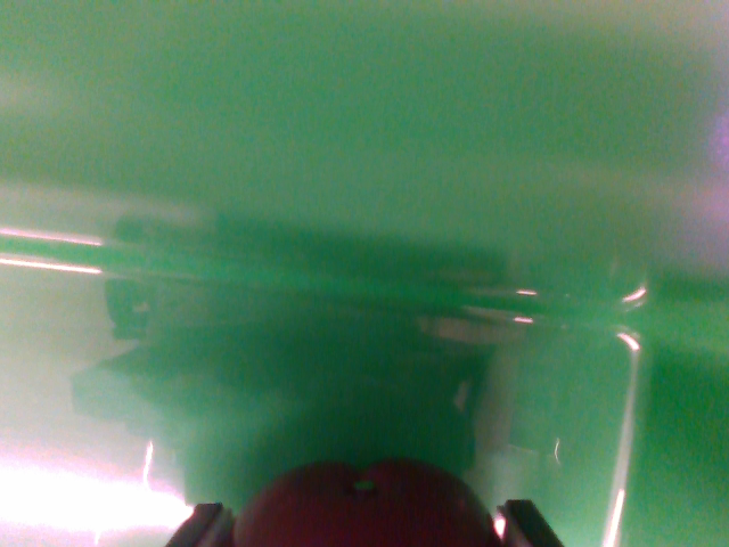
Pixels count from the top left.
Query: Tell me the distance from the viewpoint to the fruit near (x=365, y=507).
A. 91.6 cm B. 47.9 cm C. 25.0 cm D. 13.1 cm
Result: D
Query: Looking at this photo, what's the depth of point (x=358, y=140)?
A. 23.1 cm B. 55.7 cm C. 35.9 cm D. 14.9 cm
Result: D
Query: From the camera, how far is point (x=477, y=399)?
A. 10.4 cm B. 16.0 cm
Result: B
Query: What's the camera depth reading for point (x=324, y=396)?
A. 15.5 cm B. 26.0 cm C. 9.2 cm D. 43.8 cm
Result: A
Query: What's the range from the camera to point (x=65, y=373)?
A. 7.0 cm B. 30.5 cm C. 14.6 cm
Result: C
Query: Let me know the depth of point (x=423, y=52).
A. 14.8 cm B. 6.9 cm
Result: A
